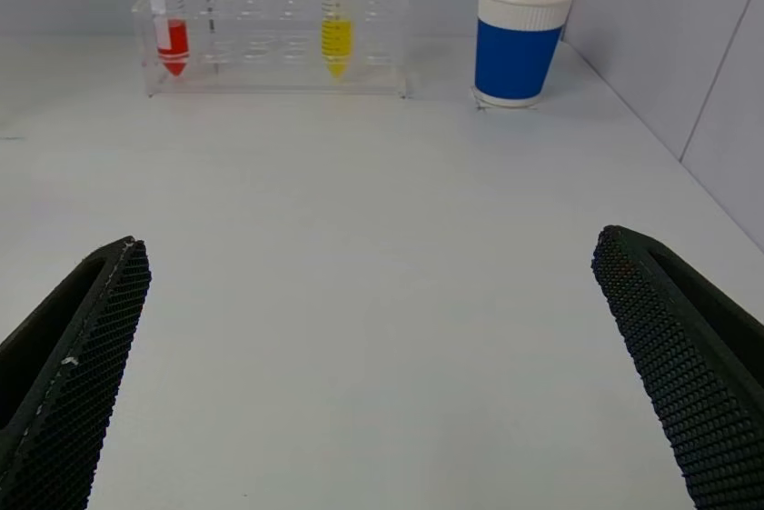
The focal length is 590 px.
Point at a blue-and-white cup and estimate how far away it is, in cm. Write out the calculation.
Location: (525, 5)
Edge pixels: (477, 40), (556, 43)
Size in the image = sqrt((556 - 477)**2 + (43 - 40)**2) = 79 px
Physical size ~ 6.3 cm
Depth = focal length * physical size / size in the image = 590 * 6.3 / 79 = 47.1 cm
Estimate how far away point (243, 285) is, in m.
0.330
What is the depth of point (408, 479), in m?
0.236
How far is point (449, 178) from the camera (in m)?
0.423
